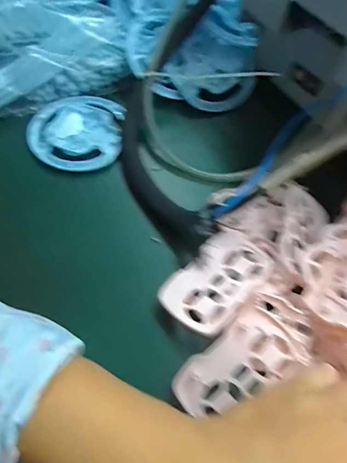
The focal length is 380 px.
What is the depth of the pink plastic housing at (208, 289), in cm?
30.4
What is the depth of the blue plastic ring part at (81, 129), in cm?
41.0
